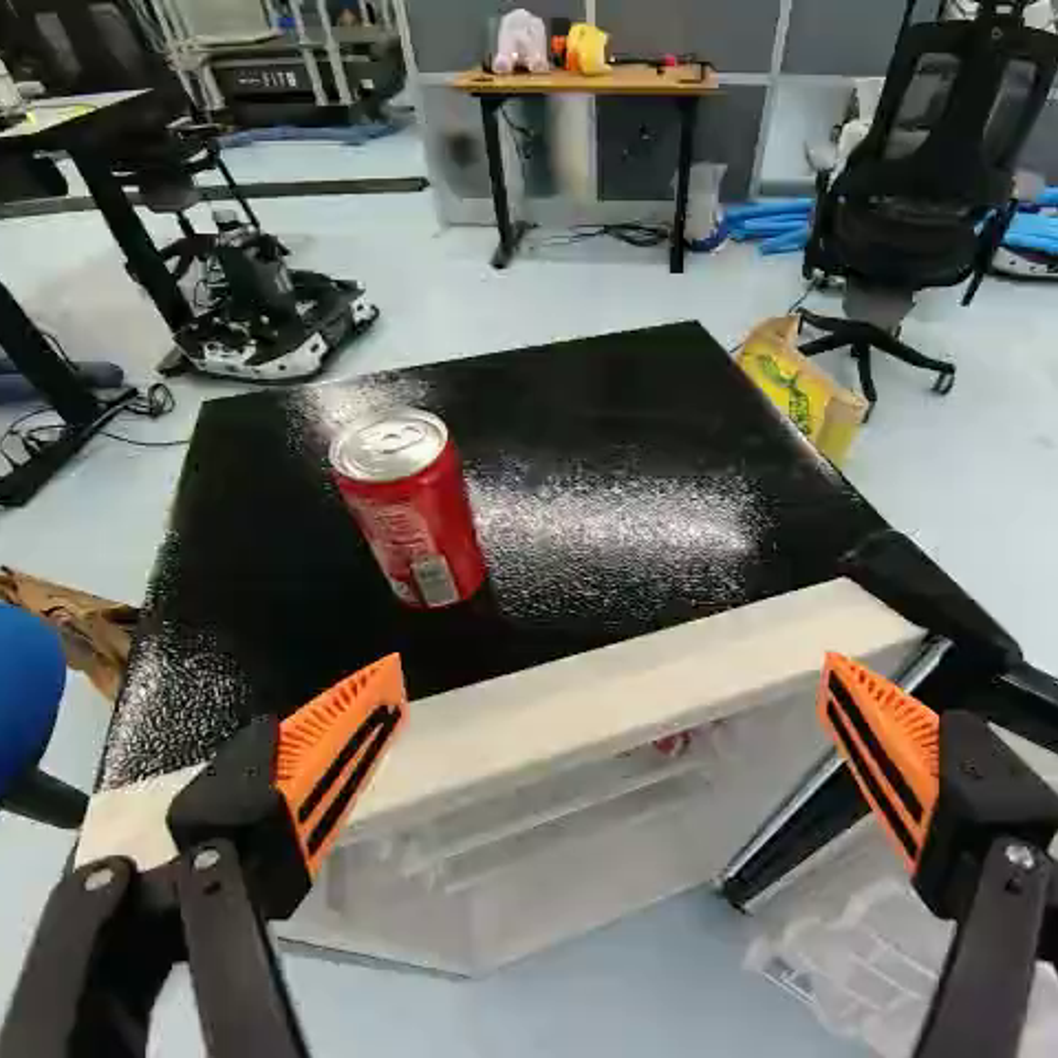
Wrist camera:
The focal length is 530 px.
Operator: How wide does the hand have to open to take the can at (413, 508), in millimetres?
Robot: 55mm
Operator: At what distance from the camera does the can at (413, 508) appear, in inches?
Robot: 9.7in
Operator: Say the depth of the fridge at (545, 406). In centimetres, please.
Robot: 44.5cm
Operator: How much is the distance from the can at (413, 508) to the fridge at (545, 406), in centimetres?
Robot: 22.5cm
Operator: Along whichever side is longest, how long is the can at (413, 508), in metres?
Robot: 0.108m
